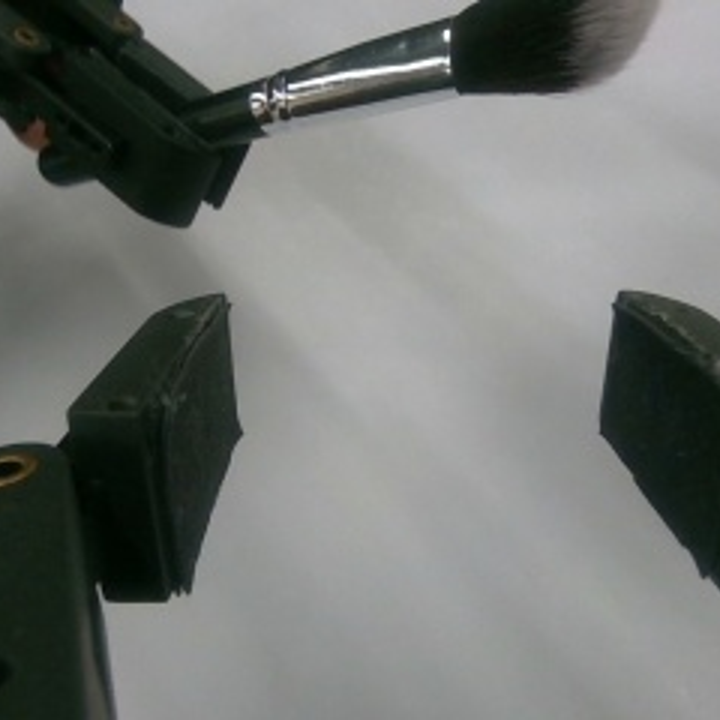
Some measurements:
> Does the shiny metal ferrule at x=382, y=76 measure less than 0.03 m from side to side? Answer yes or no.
Yes.
